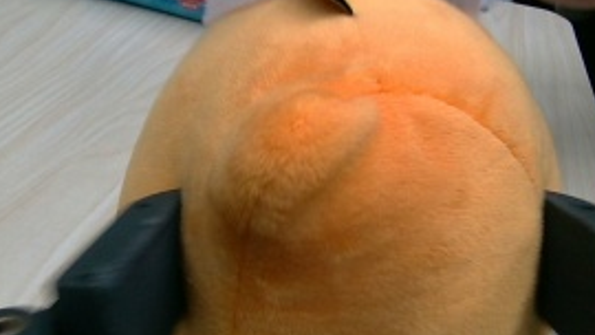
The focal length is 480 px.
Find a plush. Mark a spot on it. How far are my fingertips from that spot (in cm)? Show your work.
Where the fingertips would meet: at (355, 219), depth ≈ 11.4 cm
Plush: at (344, 232), depth ≈ 7.0 cm
Ahead = object depth − fingertip depth = 7.0 − 11.4 = -4.4 cm
Right of the fingertips ≈ -0.5 cm
Down from the fingertips ≈ -0.1 cm
Distance = √(ahead² + right² + down²) = √((-4.4)² + (-0.5)² + (-0.1)²) = 4.4 cm
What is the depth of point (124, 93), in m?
0.258
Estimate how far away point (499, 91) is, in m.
0.085
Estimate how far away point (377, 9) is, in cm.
8.9
